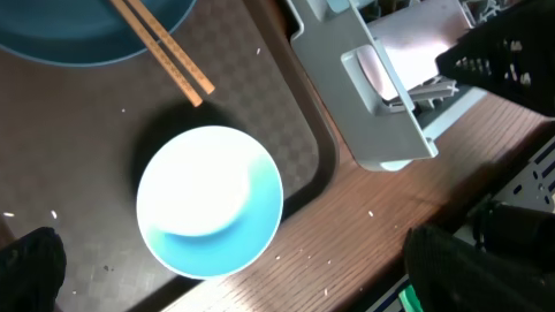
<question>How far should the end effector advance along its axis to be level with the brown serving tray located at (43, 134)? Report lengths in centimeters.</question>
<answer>19.6 centimeters.</answer>
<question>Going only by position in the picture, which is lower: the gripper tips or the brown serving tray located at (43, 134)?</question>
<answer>The gripper tips.</answer>
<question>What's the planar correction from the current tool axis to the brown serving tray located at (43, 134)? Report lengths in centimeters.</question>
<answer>Left 15.4 centimeters; down 7.7 centimeters.</answer>
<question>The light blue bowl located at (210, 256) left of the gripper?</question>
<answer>Yes.</answer>
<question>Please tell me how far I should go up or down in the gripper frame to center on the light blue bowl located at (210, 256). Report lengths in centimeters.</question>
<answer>Down 17.9 centimeters.</answer>
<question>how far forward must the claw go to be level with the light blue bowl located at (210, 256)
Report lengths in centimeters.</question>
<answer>16.4 centimeters.</answer>
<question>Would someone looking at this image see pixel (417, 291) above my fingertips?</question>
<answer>No.</answer>
